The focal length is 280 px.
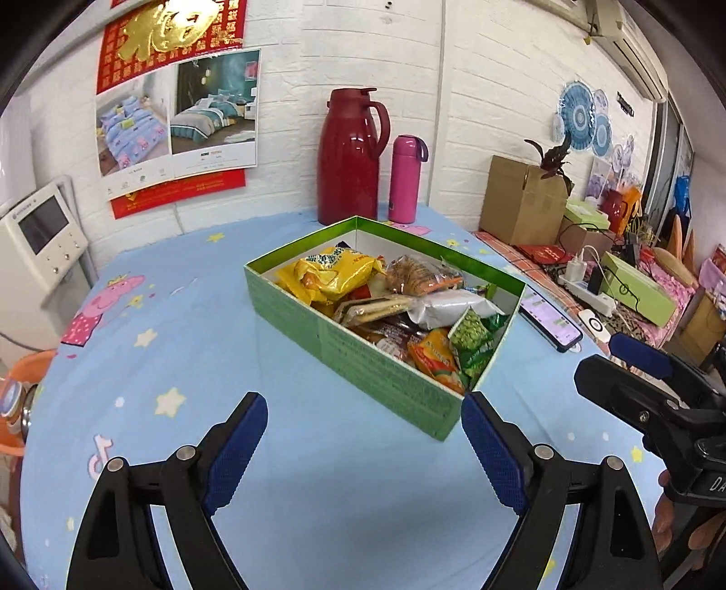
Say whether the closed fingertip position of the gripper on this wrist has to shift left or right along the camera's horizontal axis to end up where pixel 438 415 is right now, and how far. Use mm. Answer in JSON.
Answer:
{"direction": "right", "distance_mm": 59}

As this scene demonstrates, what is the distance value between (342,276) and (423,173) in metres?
0.558

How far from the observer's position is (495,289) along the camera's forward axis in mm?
336

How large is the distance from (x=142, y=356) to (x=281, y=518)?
271 mm

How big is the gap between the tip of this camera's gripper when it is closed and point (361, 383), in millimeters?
133

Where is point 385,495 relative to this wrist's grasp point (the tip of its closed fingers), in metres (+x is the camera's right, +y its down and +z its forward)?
(0.017, 0.105, 0.060)

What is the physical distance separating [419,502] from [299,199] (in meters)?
0.651

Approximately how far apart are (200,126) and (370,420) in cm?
63.2

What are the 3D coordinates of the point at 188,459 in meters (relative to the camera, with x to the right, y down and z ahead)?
(-0.051, 0.041, 0.063)

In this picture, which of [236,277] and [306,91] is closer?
[236,277]

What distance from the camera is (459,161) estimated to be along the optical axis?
674mm

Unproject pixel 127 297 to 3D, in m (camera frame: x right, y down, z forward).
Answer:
(-0.428, -0.041, 0.371)

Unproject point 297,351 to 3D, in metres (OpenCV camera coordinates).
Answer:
(-0.074, 0.036, 0.302)

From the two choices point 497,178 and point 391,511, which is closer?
point 391,511

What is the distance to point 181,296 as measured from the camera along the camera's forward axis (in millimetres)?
374

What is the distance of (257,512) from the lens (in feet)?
0.558

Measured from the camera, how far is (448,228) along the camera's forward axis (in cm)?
58.7

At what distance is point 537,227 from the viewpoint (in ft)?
2.339

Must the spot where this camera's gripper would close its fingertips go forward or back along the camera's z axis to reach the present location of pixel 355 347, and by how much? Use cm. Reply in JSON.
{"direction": "forward", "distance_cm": 10.1}

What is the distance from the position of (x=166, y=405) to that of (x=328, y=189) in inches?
19.16

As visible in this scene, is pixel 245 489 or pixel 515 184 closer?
pixel 245 489

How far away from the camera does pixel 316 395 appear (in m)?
0.261

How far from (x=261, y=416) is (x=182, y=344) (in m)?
0.271

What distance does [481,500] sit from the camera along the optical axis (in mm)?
183

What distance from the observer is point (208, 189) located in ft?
1.683

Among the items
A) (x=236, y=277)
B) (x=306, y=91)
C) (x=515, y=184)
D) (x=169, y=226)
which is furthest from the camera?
(x=515, y=184)

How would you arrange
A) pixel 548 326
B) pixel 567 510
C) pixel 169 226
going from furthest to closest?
pixel 169 226
pixel 548 326
pixel 567 510
